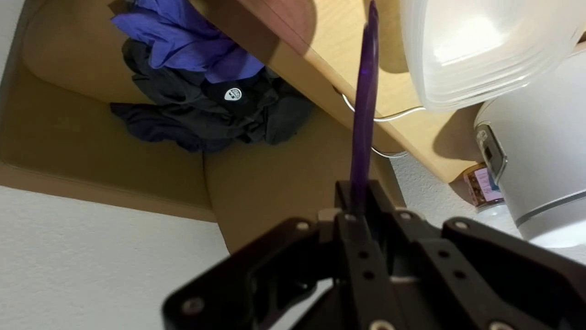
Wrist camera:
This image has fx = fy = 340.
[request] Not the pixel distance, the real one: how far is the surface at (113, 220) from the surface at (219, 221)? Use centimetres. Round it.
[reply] 28 centimeters
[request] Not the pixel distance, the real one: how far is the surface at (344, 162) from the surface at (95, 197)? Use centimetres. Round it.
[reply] 61 centimeters
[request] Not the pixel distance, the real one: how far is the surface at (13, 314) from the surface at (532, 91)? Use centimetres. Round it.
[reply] 94 centimeters
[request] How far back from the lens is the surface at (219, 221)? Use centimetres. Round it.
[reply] 99 centimeters
